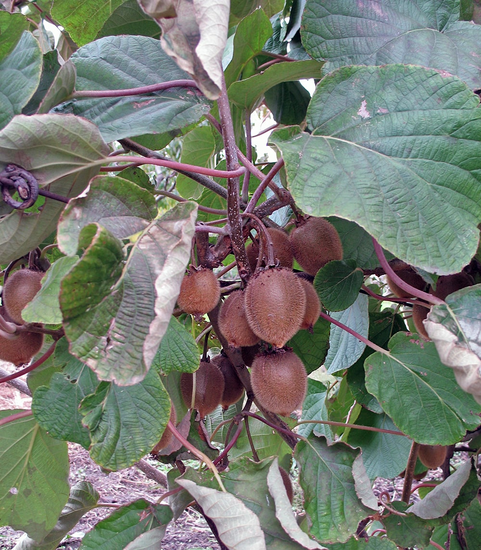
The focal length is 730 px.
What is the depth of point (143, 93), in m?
0.65
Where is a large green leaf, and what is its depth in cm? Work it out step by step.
Location: (125, 294)
Edge pixels: (91, 367), (178, 204)
Apparent size = √((178 - 91)² + (367 - 204)²) = 185 px
Physical size ≈ 12.8 cm
Distance from the camera = focal length · physical size / apparent size = 730 · 12.8 / 185 = 50.5 cm
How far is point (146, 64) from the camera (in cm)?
68.5
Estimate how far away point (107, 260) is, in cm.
51.0
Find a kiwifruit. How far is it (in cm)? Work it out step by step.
Location: (274, 305)
Edge pixels: (273, 267), (276, 347)
Apparent size = √((276 - 273)² + (347 - 267)²) = 80 px
Physical size ≈ 6.7 cm
Distance from the camera = focal length · physical size / apparent size = 730 · 6.7 / 80 = 61.1 cm
